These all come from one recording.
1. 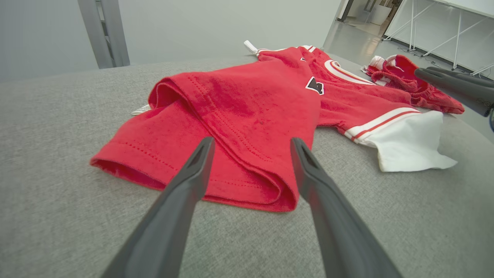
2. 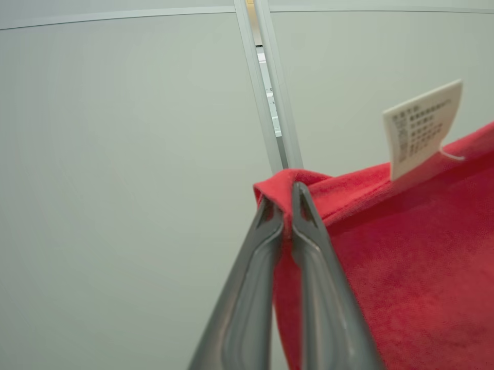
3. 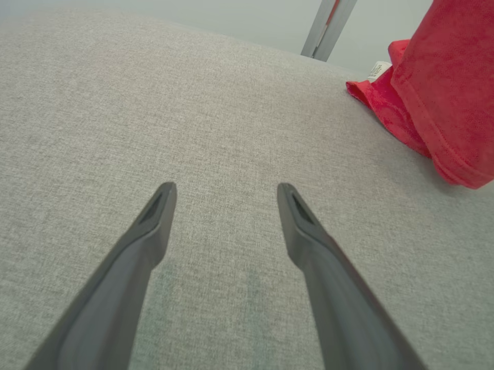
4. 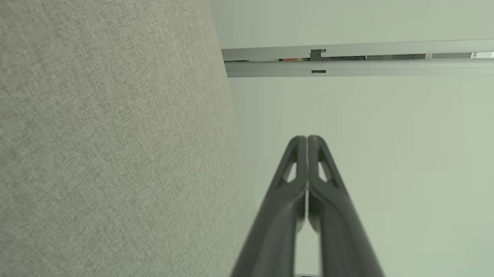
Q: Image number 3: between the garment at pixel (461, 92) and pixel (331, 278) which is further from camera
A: the garment at pixel (461, 92)
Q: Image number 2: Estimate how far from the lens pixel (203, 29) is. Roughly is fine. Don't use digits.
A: sixty-three centimetres
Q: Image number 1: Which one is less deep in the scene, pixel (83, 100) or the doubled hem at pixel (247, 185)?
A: the doubled hem at pixel (247, 185)
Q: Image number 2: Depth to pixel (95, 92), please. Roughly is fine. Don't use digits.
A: fifty-nine centimetres
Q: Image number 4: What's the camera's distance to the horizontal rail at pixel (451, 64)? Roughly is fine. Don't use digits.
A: sixty centimetres
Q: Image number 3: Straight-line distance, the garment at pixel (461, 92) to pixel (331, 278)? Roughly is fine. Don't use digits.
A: twenty-three centimetres
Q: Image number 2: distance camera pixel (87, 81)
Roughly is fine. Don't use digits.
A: fifty-nine centimetres
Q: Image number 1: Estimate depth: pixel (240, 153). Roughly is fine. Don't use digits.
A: fifteen centimetres
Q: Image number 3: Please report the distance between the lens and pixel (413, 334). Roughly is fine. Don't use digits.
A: fifteen centimetres
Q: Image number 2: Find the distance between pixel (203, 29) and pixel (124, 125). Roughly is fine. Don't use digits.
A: thirty centimetres
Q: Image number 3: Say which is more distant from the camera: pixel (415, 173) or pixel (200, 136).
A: pixel (415, 173)
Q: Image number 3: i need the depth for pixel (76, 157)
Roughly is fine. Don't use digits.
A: sixteen centimetres
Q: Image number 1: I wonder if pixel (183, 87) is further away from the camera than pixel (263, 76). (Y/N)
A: N
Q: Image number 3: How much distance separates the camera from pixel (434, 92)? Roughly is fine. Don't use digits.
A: twenty-three centimetres
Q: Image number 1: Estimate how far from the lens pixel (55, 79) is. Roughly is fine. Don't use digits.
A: twenty-one centimetres
